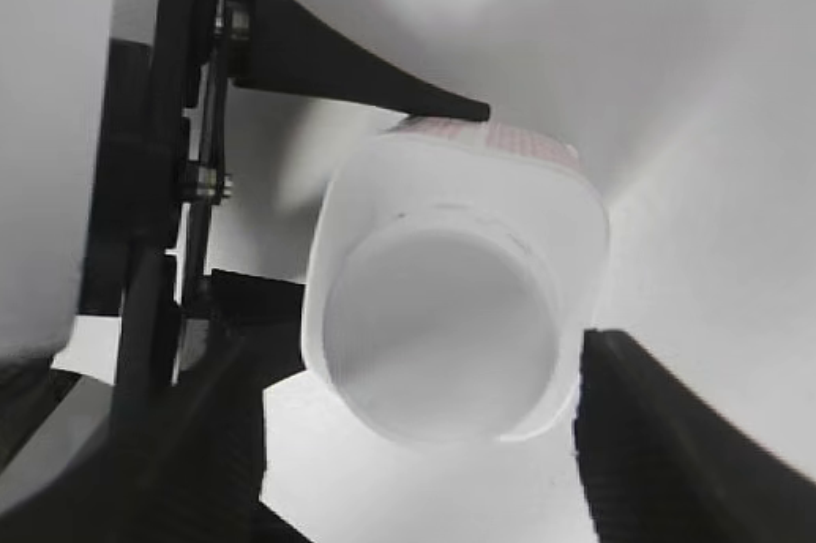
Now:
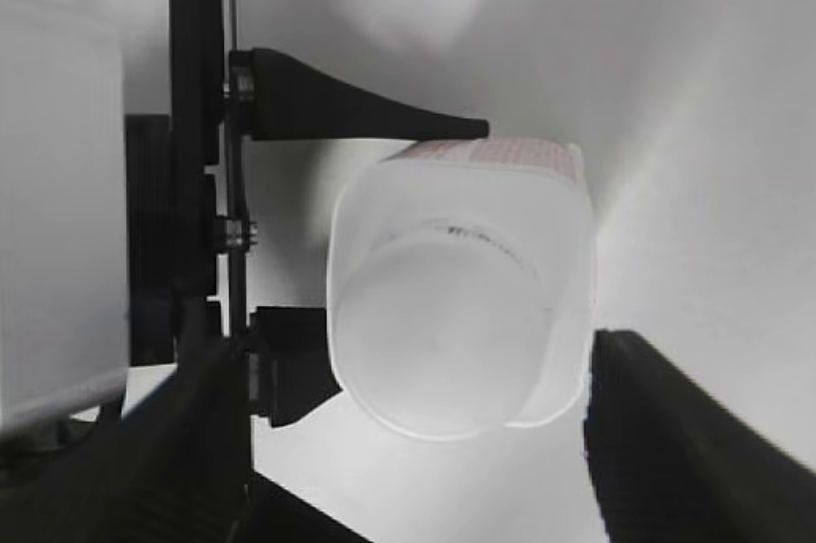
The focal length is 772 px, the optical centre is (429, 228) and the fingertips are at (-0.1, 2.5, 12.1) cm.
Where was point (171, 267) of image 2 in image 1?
[132, 211]
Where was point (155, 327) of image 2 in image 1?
[106, 278]
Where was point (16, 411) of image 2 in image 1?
out of view
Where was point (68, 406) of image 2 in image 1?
out of view
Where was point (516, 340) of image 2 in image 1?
[521, 352]
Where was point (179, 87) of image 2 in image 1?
[165, 17]
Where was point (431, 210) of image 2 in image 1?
[441, 196]
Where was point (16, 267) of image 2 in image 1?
out of view
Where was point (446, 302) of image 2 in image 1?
[448, 302]
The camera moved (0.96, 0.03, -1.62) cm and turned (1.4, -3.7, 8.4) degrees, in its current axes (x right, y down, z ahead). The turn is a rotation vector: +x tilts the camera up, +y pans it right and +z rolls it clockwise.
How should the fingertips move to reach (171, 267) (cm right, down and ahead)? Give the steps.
Match in image 1: (132, 211)
Lens distortion: small
Without the rotation = (132, 211) rotated by (-1.4, 3.7, -8.4) degrees = (190, 269)
Parallax in x = 190 - 171 = 19 px
Pixels from centre = 190 - 429 = -239 px
Depth = (focal length * move right - pixels from centre * move ahead) / parallax = (772 * 0.96 - (-239) * (-1.62)) / 19 = (741.12 - 387.18) / 19 = 353.94 / 19 = 18.6 cm
Right of the camera = (x - centre x) * depth / focal length = (171 - 429) * 18.6 / 772 = -6.2 cm
Down from the camera = (y - centre y) * depth / focal length = (267 - 228) * 18.6 / 772 = 0.9 cm
From the fingertips = (right, down, depth) - fingertips = (-6.2, 0.9, 18.6) - (-0.1, 2.5, 12.1) = (-6.1, -1.6, 6.5) cm
Would closing now pinch that exact spot? no
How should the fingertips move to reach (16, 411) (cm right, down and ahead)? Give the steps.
Match in image 1: out of view, so can't triangulate
Depth by eye: about 12.7 cm
Right of the camera = (x - centre x) * depth / focal length = (16 - 429) * 12.7 / 772 = -6.8 cm
Down from the camera = (y - centre y) * depth / focal length = (411 - 228) * 12.7 / 772 = 3.0 cm
From the fingertips = (right, down, depth) - fingertips = (-6.8, 3.0, 12.7) - (-0.1, 2.5, 12.1) = (-6.7, 0.5, 0.6) cm
Would closing now pinch that exact spot? no
